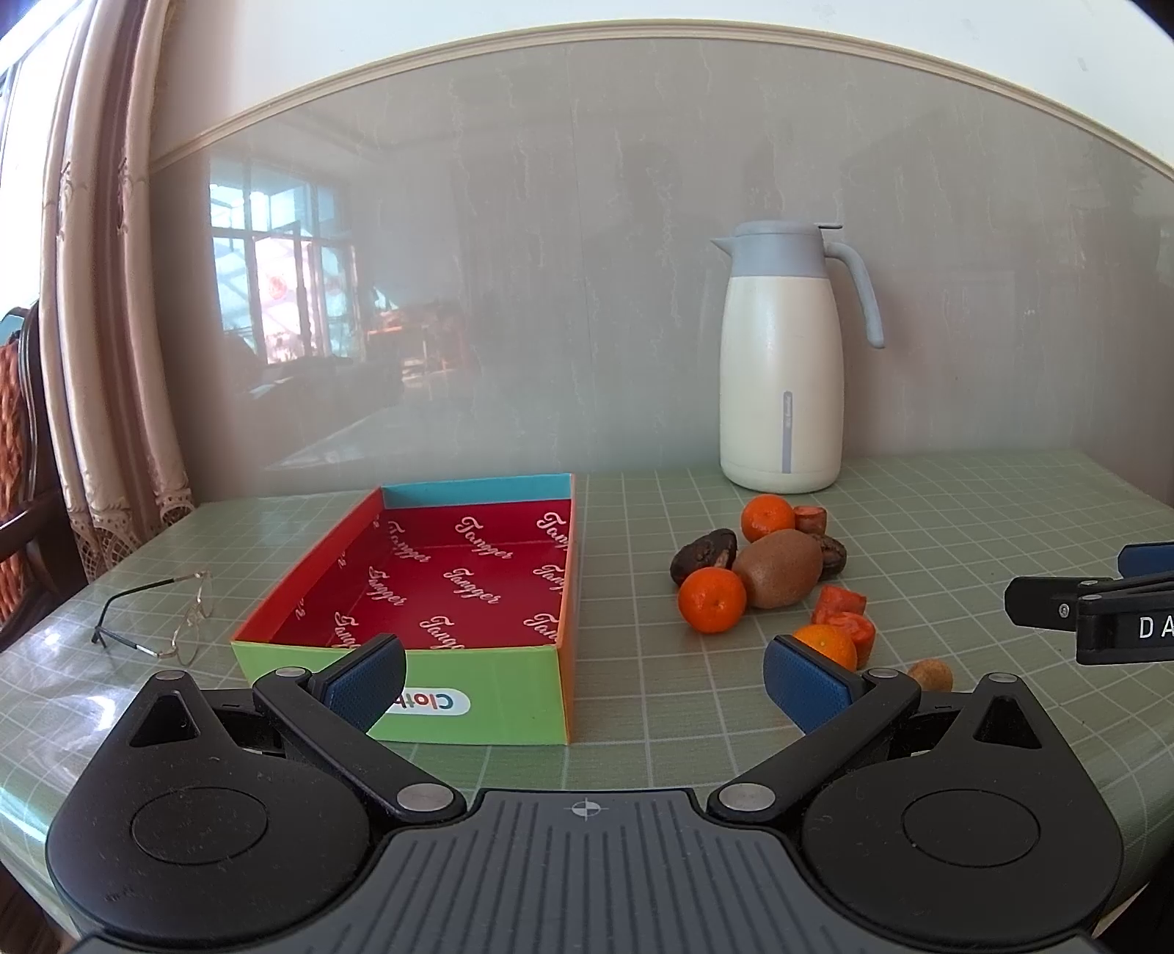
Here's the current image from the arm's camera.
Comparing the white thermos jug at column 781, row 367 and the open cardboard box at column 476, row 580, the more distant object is the white thermos jug.
